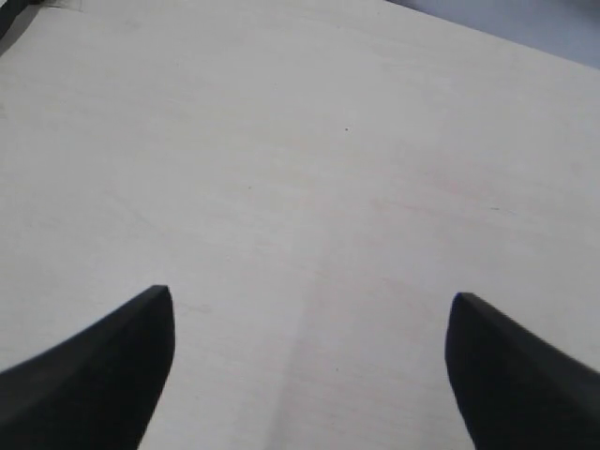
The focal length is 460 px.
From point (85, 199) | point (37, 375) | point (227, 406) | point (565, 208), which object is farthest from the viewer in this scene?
point (565, 208)

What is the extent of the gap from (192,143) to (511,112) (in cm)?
26.1

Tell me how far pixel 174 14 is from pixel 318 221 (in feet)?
0.705

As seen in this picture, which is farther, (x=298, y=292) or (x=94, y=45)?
(x=94, y=45)

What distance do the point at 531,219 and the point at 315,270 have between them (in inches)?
6.65

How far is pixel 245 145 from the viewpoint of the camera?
1.121 ft

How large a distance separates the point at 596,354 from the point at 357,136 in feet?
0.726

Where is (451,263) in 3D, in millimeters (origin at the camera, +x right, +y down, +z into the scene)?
(106, 40, 323)

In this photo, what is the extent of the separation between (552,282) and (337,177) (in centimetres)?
16.7

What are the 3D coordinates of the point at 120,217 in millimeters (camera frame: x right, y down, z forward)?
(-118, 7, 307)

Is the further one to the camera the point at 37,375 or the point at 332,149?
the point at 332,149

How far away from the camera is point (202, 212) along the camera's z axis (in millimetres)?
315

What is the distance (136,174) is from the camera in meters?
0.321

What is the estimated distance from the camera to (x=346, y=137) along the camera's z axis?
0.356 m

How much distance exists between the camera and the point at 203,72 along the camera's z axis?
0.365 m

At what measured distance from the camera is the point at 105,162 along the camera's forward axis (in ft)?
1.056

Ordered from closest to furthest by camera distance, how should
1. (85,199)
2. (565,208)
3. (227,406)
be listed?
(227,406) → (85,199) → (565,208)

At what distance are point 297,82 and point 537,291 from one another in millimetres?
235

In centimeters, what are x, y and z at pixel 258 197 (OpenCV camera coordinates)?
(-2.9, -0.7, 32.6)

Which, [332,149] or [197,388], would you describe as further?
[332,149]

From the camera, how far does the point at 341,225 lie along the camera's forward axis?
12.77 inches

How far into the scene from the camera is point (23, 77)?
0.342 meters

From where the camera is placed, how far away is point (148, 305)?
0.102 m
